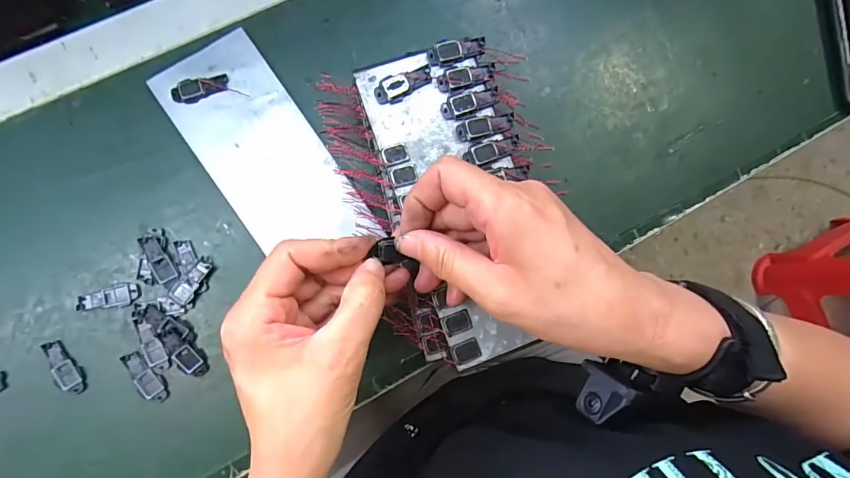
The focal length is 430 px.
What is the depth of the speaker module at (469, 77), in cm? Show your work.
Edge pixels: (436, 83), (495, 71)
Physical size: about 4.0 cm
Apparent size = sqrt((495 - 436)^2 + (83 - 71)^2) = 60 px
Distance = focal length * physical size / apparent size = 430 * 4.0 / 60 = 28.7 cm
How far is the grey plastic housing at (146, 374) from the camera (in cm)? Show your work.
Edge pixels: (133, 351), (161, 401)
Physical size: about 3.9 cm
Apparent size = sqrt((161 - 133)^2 + (401 - 351)^2) = 57 px
Distance = focal length * physical size / apparent size = 430 * 3.9 / 57 = 29.4 cm
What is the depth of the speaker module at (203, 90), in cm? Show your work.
Edge pixels: (170, 93), (227, 85)
Physical size: about 4.2 cm
Apparent size = sqrt((227 - 170)^2 + (93 - 85)^2) = 58 px
Distance = focal length * physical size / apparent size = 430 * 4.2 / 58 = 31.1 cm
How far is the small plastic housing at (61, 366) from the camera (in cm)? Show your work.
Edge pixels: (55, 340), (76, 393)
Physical size: about 3.9 cm
Apparent size = sqrt((76 - 55)^2 + (393 - 340)^2) = 57 px
Distance = focal length * physical size / apparent size = 430 * 3.9 / 57 = 29.4 cm
